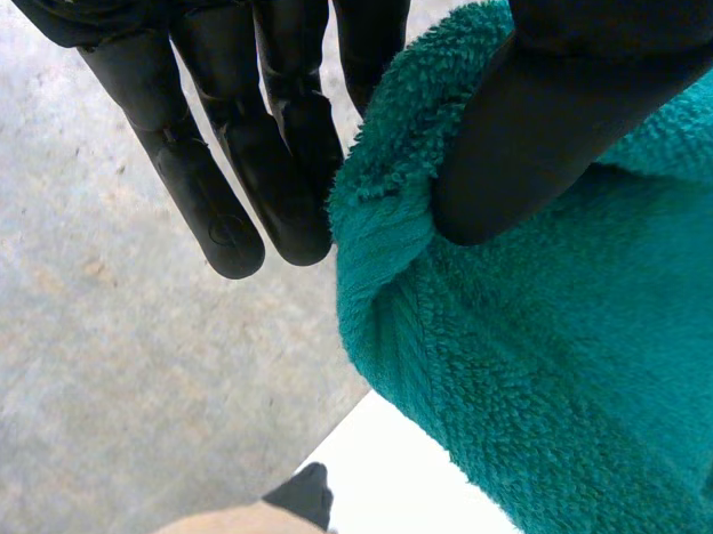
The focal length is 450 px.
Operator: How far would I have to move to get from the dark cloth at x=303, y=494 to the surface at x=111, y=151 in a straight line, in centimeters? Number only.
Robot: 52.0
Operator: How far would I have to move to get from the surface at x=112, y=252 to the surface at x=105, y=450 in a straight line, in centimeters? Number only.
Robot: 26.8
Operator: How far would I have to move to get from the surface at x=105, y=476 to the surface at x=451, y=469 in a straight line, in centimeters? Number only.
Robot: 47.1
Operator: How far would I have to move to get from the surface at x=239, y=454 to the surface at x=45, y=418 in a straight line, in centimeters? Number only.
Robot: 25.8
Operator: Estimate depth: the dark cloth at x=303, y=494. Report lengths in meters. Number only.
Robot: 0.517
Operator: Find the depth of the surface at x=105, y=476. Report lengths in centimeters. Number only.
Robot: 59.5
